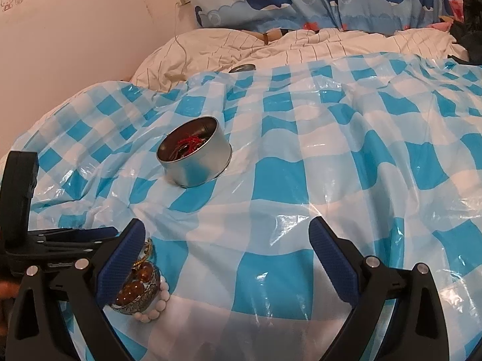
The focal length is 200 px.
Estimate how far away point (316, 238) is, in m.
0.098
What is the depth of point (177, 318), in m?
0.118
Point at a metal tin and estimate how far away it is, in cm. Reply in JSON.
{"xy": [208, 161], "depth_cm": 25.4}
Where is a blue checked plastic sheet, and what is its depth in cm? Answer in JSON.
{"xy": [379, 144], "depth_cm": 15.2}
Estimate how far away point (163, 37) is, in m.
1.102
